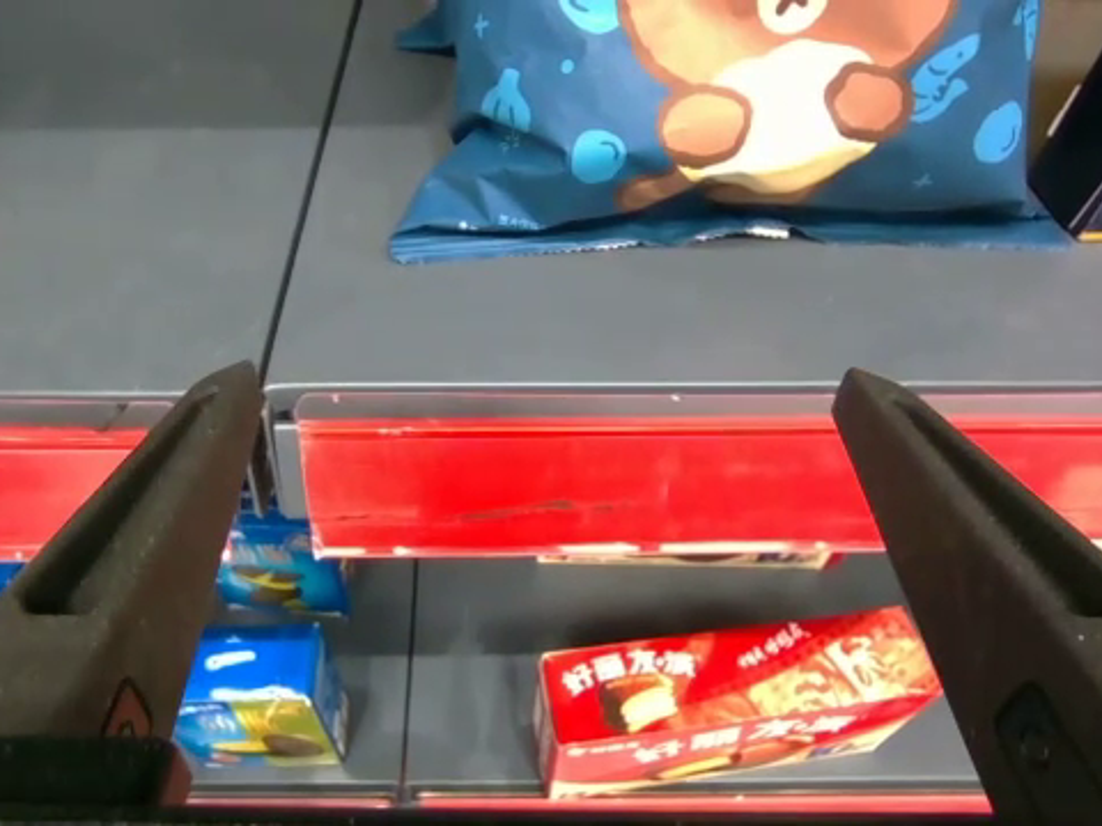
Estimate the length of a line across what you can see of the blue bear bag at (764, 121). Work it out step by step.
Actual size ≈ 16.3 cm
Edge pixels: (452, 130), (1024, 115)
Apparent size = √((1024 - 452)² + (130 - 115)²) = 572 px
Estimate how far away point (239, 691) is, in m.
0.43
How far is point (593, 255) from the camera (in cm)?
23.2
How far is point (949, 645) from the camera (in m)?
0.09
